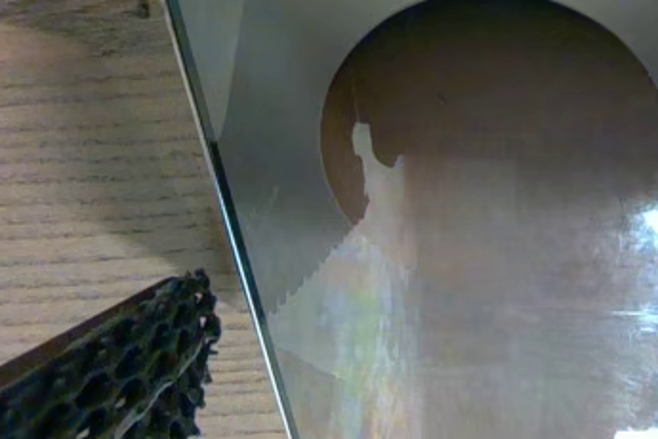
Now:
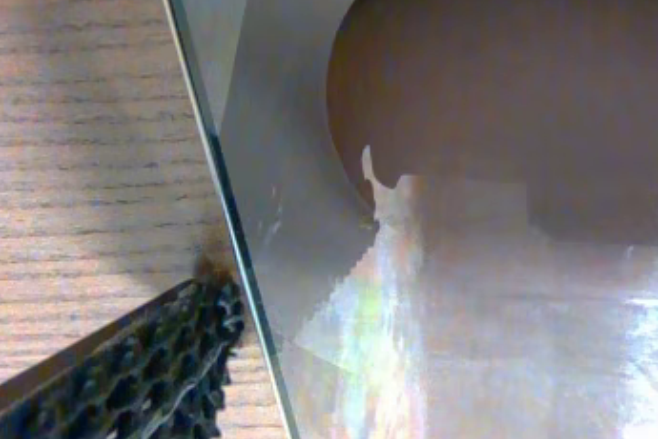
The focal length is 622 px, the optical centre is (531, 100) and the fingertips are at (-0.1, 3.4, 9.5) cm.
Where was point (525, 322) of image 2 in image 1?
[504, 331]
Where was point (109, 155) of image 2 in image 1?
[126, 190]
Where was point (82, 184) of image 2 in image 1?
[102, 216]
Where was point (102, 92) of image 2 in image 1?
[120, 135]
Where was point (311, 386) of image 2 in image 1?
[308, 393]
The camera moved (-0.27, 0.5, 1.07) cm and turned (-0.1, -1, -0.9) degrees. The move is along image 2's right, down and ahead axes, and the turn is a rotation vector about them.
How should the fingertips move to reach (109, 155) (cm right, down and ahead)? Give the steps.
Same point in image 1: (126, 190)
Lens distortion: small
Without the rotation = (126, 190) rotated by (0.1, 1, 0.9) degrees = (140, 182)
Disparity in x = 140 - 109 = 31 px
Pixels from centre = 140 - 531 = -391 px
Depth = (focal length · move right - pixels from centre · move ahead) / disparity = (622 · (-0.27) - (-391) · 1.07) / 31 = (-167.94 - (-418.37)) / 31 = 250.43 / 31 = 8.1 cm
Right of the camera = (x - centre x) · depth / focal length = (109 - 531) · 8.1 / 622 = -5.5 cm
Down from the camera = (y - centre y) · depth / focal length = (155 - 100) · 8.1 / 622 = 0.7 cm
From the fingertips = (right, down, depth) - fingertips = (-5.5, 0.7, 8.1) - (-0.1, 3.4, 9.5) = (-5.4, -2.7, -1.4) cm
Between the fingers? no
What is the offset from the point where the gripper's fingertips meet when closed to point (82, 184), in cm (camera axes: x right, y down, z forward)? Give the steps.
Same point in image 1: (102, 216)
Lens distortion: small
Without the rotation = (102, 216) rotated by (0.1, 1, 0.9) degrees = (116, 207)
Disparity in x = 116 - 82 = 34 px
Pixels from centre = 116 - 531 = -415 px
Depth = (focal length · move right - pixels from centre · move ahead) / disparity = (622 · (-0.27) - (-415) · 1.07) / 34 = (-167.94 - (-444.05)) / 34 = 276.11 / 34 = 8.1 cm
Right of the camera = (x - centre x) · depth / focal length = (82 - 531) · 8.1 / 622 = -5.8 cm
Down from the camera = (y - centre y) · depth / focal length = (184 - 100) · 8.1 / 622 = 1.1 cm
From the fingertips = (right, down, depth) - fingertips = (-5.8, 1.1, 8.1) - (-0.1, 3.4, 9.5) = (-5.7, -2.3, -1.4) cm
Between the fingers? no
